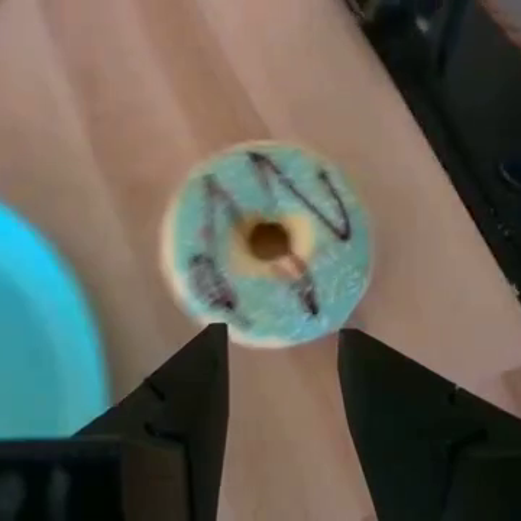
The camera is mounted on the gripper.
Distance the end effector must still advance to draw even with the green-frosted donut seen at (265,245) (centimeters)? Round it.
9
